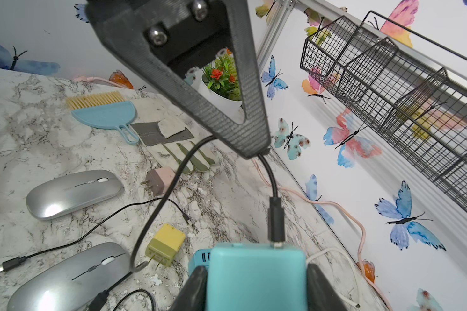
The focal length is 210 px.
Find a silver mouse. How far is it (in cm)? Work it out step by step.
Position in the image: (63, 289)
Edges: (52, 266), (80, 307)
Size in pixels = sqrt((80 - 52)^2 + (307 - 266)^2) = 50 px
True size: about 5.4 cm
Distance = focal length * true size / size in pixels = 210 * 5.4 / 50 = 22.7 cm
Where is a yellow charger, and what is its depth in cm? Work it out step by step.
Position in the image: (165, 243)
Edges: (152, 238), (176, 253)
Size in pixels = sqrt((176 - 152)^2 + (253 - 238)^2) = 28 px
True size: about 4.1 cm
Distance = focal length * true size / size in pixels = 210 * 4.1 / 28 = 30.7 cm
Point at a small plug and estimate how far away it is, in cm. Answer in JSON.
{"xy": [14, 262], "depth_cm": 24.3}
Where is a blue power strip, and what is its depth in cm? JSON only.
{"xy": [201, 258], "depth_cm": 32.2}
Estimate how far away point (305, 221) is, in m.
0.541
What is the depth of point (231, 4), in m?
0.081
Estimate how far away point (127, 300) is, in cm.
27.1
